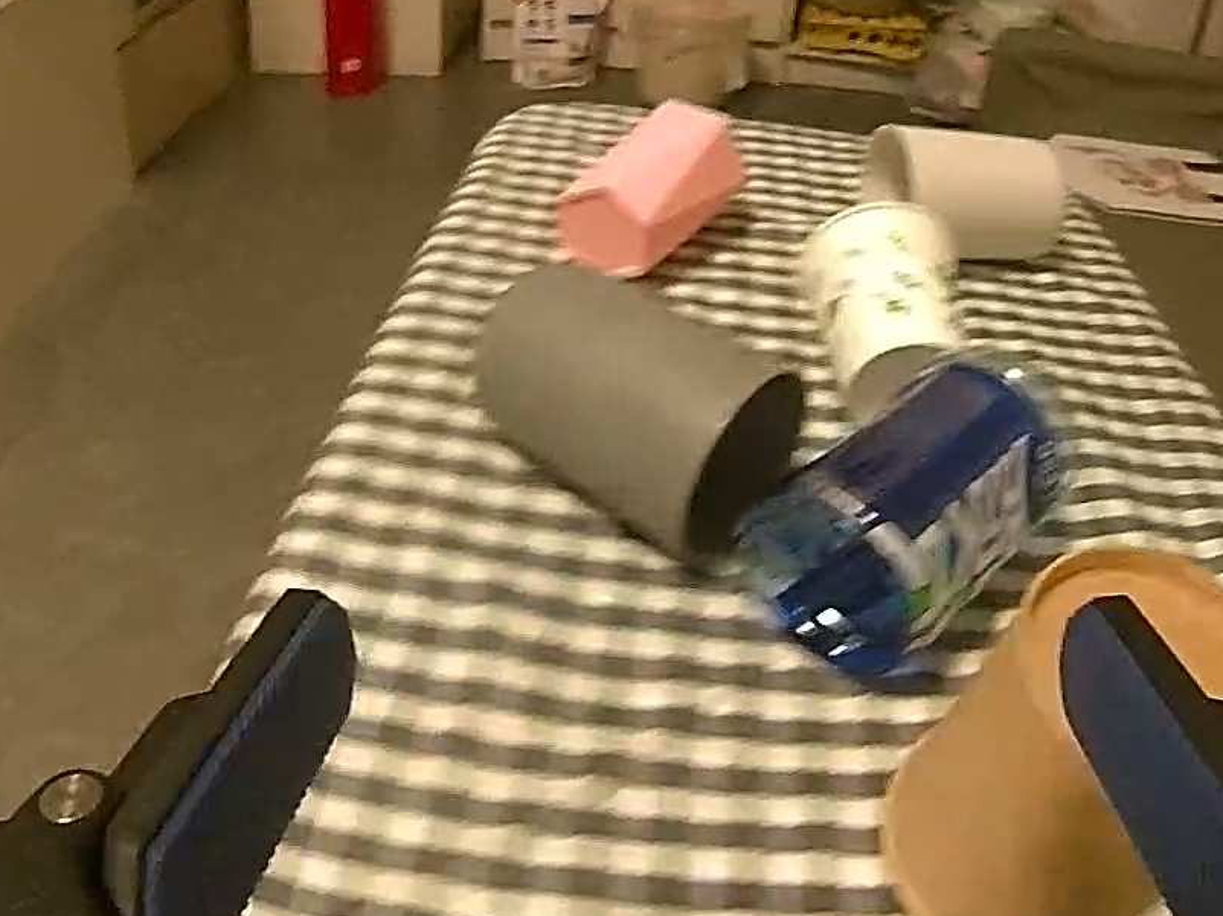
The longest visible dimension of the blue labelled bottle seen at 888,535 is 110 millimetres.
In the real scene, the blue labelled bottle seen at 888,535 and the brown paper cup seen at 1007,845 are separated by 89 millimetres, point to point.
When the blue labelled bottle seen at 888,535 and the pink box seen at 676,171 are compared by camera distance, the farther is the pink box.
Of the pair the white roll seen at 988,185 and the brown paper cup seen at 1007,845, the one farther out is the white roll.
